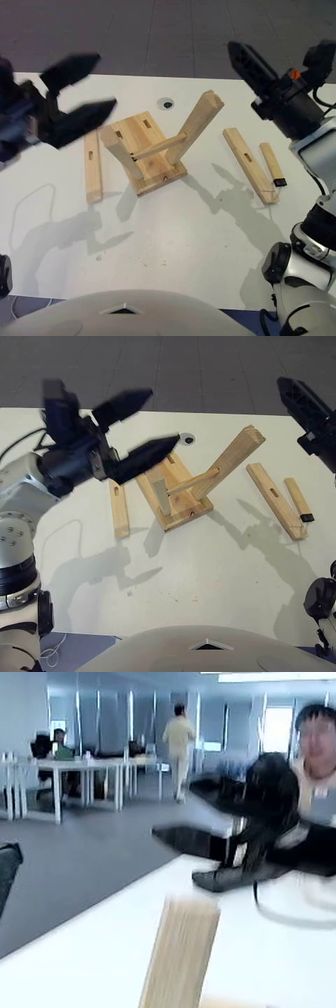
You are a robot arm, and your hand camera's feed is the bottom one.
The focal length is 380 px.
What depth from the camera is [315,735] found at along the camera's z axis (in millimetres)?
1220

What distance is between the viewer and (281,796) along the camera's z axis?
12.84 inches

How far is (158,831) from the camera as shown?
373 millimetres

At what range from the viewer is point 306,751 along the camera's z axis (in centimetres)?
125.1

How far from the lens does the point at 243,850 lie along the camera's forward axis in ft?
1.12

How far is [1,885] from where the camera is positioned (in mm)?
93
